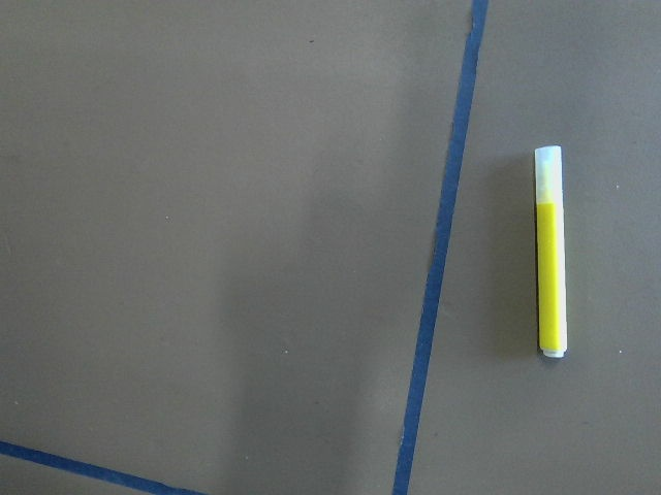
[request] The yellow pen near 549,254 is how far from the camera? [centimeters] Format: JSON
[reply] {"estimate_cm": 30.2}
